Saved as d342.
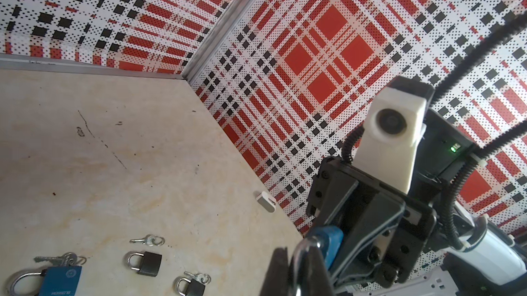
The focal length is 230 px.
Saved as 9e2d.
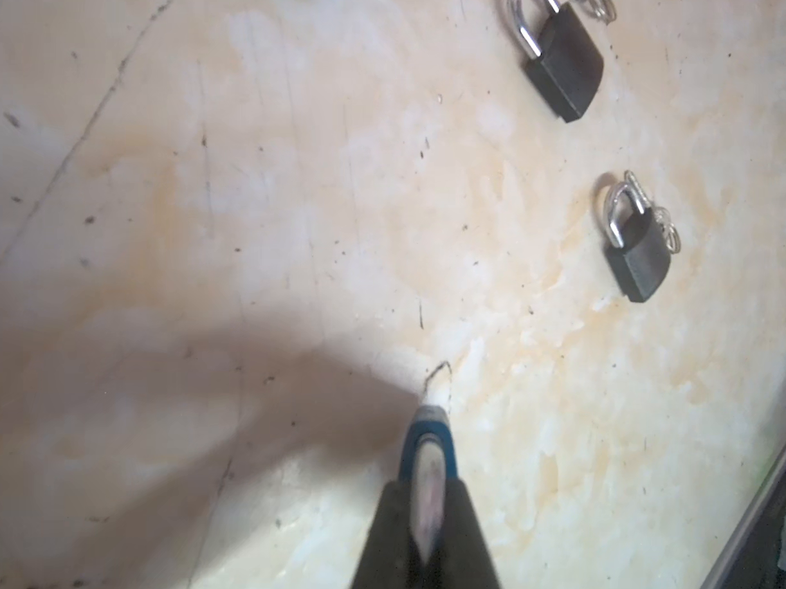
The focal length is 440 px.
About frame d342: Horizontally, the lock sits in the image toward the left.
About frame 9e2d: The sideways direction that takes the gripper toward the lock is right.
